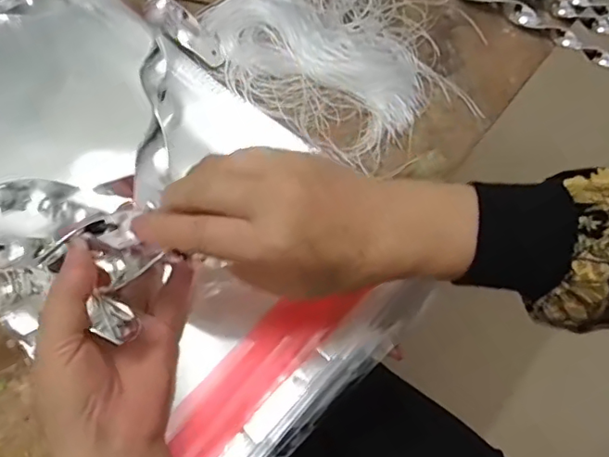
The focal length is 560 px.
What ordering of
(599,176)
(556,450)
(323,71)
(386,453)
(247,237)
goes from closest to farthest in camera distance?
(247,237) → (599,176) → (323,71) → (386,453) → (556,450)

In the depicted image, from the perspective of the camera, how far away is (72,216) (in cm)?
31.8

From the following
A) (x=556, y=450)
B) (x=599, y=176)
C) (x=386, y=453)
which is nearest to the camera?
(x=599, y=176)

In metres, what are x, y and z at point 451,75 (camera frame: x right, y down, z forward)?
(0.118, -0.124, 0.479)

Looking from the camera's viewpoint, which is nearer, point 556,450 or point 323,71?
point 323,71

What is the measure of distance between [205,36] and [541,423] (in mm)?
983

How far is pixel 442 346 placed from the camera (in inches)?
45.61

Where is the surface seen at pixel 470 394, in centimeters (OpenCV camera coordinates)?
(32.7, 33.7, 115.2)

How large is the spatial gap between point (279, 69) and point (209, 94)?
0.201 feet

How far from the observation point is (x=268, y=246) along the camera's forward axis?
0.275 metres

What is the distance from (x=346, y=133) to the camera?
1.467 feet

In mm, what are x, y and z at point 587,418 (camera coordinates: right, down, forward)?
(504, 346, 1054)

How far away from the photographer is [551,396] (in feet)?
3.545

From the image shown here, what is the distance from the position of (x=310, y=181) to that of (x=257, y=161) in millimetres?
29

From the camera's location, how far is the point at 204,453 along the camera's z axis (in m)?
0.337

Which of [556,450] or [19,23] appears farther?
[556,450]

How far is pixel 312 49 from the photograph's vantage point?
18.09 inches

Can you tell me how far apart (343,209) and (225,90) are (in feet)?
0.660

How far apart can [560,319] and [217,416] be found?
21.0 centimetres

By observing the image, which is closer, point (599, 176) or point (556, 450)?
point (599, 176)

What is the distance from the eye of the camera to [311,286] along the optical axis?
293mm

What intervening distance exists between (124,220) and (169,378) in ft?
0.315

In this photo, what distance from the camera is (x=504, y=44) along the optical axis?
0.498 meters
